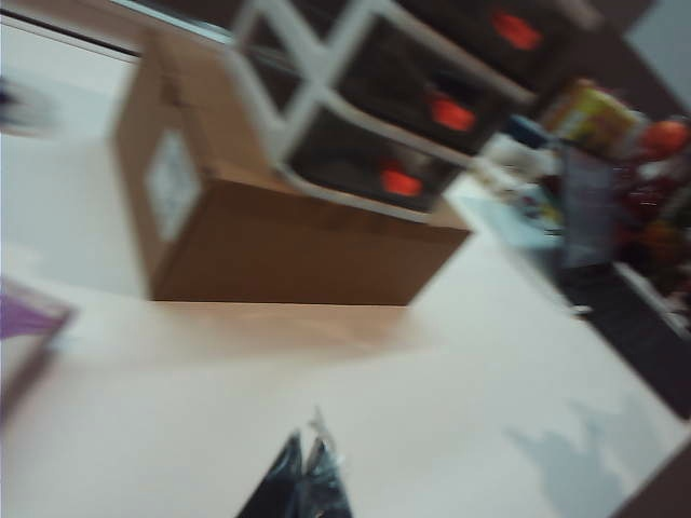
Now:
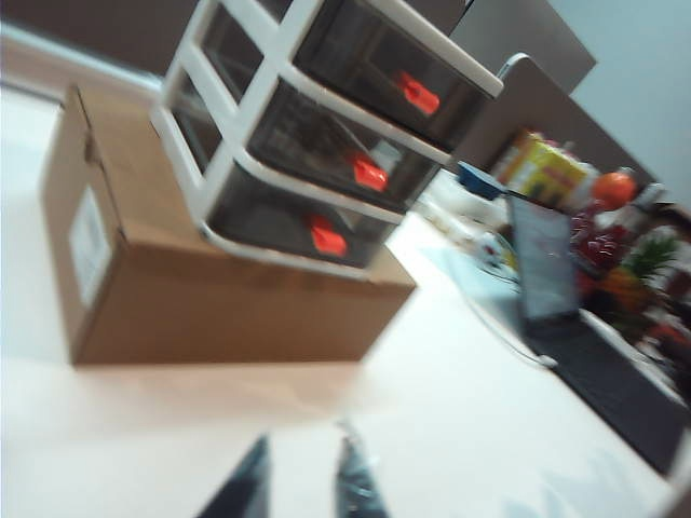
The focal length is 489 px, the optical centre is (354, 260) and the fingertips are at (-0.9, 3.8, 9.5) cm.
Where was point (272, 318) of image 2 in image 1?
[335, 260]
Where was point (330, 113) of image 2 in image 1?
[419, 49]
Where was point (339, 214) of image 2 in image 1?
[411, 156]
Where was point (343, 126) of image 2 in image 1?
[429, 64]
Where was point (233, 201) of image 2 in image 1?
[313, 141]
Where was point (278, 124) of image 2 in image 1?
[363, 62]
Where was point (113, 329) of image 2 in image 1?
[193, 265]
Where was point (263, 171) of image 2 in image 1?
[347, 110]
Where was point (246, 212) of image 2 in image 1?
[323, 152]
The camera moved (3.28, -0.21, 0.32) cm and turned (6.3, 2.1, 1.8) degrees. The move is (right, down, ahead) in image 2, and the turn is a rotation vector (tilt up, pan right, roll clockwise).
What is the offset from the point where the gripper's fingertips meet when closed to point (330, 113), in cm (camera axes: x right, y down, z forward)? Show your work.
Same point in image 1: (419, 49)
Lens distortion: small
With the camera's turn undone = (419, 49) rotated by (-6.3, -2.1, -1.8) degrees = (393, 109)
Shift in x = 393 − 330 = 63 px
Pixels from centre = 393 − 354 = 39 px
Depth = (focal length × move right − pixels from centre × move ahead) ÷ shift = (489 × 3.28 − 39 × 0.32) ÷ 63 = (1603.92 − 12.48) ÷ 63 = 1591.44 ÷ 63 = 25.3 cm
Right of the camera = (x − centre x) × depth ÷ focal length = (330 − 354) × 25.3 ÷ 489 = -1.2 cm
Down from the camera = (y − centre y) × depth ÷ focal length = (113 − 260) × 25.3 ÷ 489 = -7.6 cm
From the fingertips = (right, down, depth) − fingertips = (-1.2, -7.6, 25.3) − (-0.9, 3.8, 9.5) = (-0.3, -11.4, 15.8) cm
Between the fingers? no
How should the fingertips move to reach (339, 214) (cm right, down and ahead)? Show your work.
Same point in image 1: (411, 156)
Lens distortion: small
With the camera's turn undone = (411, 156) rotated by (-6.3, -2.1, -1.8) degrees = (390, 210)
Shift in x = 390 − 339 = 51 px
Pixels from centre = 390 − 354 = 36 px
Depth = (focal length × move right − pixels from centre × move ahead) ÷ shift = (489 × 3.28 − 36 × 0.32) ÷ 51 = (1603.92 − 11.52) ÷ 51 = 1592.4 ÷ 51 = 31.2 cm
Right of the camera = (x − centre x) × depth ÷ focal length = (339 − 354) × 31.2 ÷ 489 = -1.0 cm
Down from the camera = (y − centre y) × depth ÷ focal length = (214 − 260) × 31.2 ÷ 489 = -2.9 cm
From the fingertips = (right, down, depth) − fingertips = (-1.0, -2.9, 31.2) − (-0.9, 3.8, 9.5) = (-0.1, -6.7, 21.7) cm
Between the fingers? no
